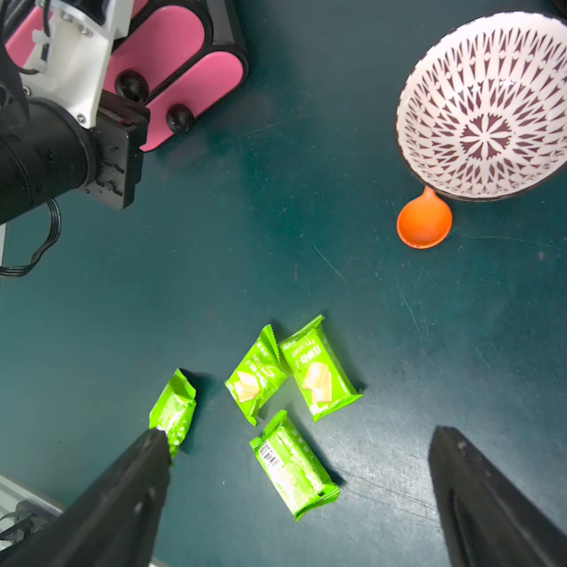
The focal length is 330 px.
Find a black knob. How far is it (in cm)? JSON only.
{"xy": [181, 119], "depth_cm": 37.0}
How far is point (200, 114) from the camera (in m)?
0.41
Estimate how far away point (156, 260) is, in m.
0.42
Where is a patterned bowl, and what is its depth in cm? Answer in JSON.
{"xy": [498, 101], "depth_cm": 24.1}
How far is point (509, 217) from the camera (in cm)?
25.6
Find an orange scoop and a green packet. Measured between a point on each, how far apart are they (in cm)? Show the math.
Orange scoop: pixel (426, 212), depth ≈ 27.7 cm
Green packet: pixel (300, 479), depth ≈ 29.1 cm
Gap across the image ≈ 23.8 cm
Depth gap = 29.1 − 27.7 = 1.4 cm
Distance = √(gap across the image² + depth gap²) = √(23.8² + 1.4²) = 23.8 cm
